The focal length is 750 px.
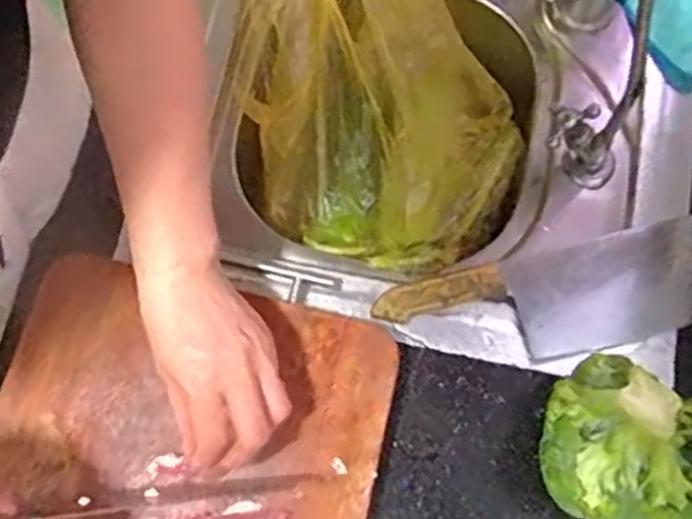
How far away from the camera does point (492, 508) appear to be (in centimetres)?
52.9

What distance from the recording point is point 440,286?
56.9 cm

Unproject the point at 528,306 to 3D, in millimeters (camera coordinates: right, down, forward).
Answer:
(137, 35, 571)

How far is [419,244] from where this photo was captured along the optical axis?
574 millimetres

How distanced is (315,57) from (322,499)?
1.134 feet

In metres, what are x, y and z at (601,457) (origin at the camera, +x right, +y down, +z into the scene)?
(0.159, 0.124, 0.475)

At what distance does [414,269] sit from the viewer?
595 millimetres

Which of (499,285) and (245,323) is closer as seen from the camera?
(245,323)

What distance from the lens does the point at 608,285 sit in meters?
0.577

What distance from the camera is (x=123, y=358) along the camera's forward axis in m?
0.531

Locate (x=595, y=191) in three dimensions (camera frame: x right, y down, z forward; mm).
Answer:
(200, -55, 611)

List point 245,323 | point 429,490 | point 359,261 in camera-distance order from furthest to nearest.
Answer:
point 359,261, point 429,490, point 245,323

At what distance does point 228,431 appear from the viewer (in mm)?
467

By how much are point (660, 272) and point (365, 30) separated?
0.295 meters

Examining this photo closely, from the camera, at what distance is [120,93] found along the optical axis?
1.385 ft

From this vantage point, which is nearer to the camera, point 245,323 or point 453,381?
point 245,323

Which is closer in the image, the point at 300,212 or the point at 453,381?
the point at 453,381

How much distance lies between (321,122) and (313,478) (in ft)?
0.925

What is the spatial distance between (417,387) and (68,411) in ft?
0.816

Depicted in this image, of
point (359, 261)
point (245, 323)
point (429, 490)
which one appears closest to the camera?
point (245, 323)

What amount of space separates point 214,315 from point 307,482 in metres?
0.134

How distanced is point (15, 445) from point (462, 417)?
315 mm

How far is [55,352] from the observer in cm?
53.2
